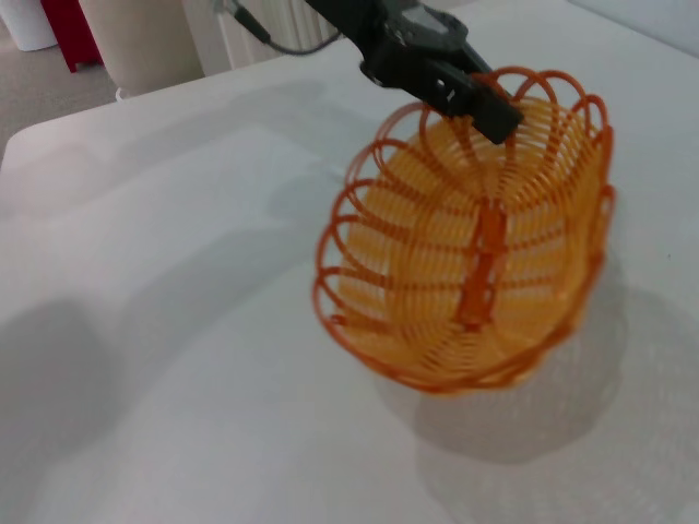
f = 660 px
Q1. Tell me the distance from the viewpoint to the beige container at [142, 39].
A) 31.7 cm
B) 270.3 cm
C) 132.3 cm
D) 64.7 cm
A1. C

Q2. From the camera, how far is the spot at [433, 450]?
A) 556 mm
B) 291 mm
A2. B

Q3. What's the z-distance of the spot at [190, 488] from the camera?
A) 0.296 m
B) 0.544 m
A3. A

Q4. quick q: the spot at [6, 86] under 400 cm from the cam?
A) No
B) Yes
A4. B

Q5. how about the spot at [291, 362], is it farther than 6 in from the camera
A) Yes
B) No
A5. A

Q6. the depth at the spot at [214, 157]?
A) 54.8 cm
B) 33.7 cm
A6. A

